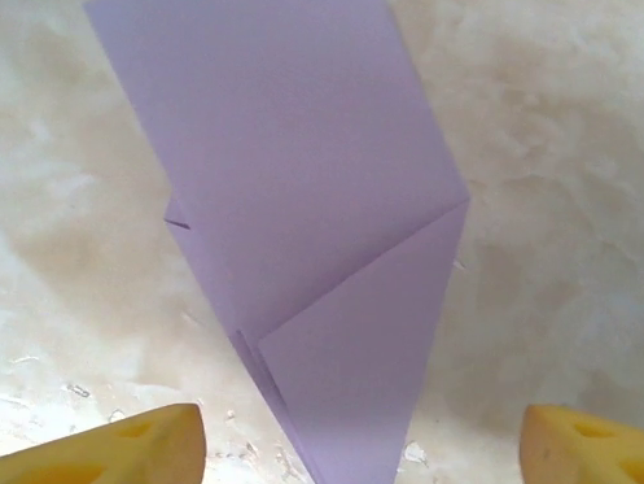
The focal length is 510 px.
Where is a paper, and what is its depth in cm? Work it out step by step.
Pixel: (315, 213)
Edges: (201, 285), (458, 175)
Apparent size = sqrt((458 - 201)**2 + (285 - 175)**2) = 280 px
Physical size ~ 10.1 cm
Depth = focal length * physical size / apparent size = 510 * 10.1 / 280 = 18.4 cm
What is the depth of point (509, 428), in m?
0.188
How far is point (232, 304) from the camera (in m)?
0.174
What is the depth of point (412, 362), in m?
0.183
